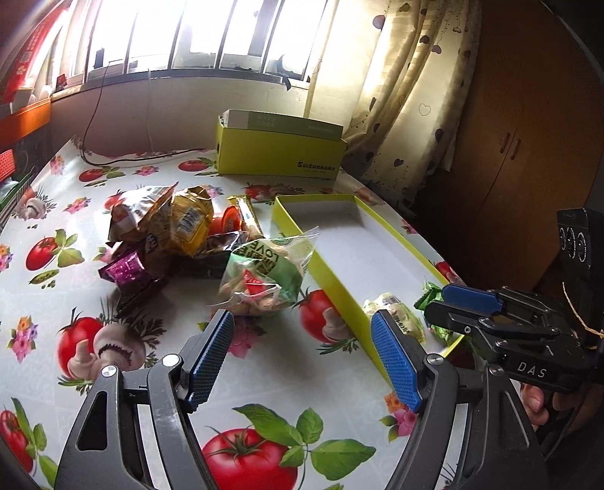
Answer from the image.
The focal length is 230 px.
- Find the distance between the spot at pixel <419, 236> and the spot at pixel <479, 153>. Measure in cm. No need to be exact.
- About 73 cm, straight-line.
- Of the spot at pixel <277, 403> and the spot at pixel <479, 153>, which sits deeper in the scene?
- The spot at pixel <479, 153> is further.
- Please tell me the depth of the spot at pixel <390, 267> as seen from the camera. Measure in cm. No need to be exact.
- It's 31 cm away.
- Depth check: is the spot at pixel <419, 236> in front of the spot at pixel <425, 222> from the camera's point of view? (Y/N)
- Y.
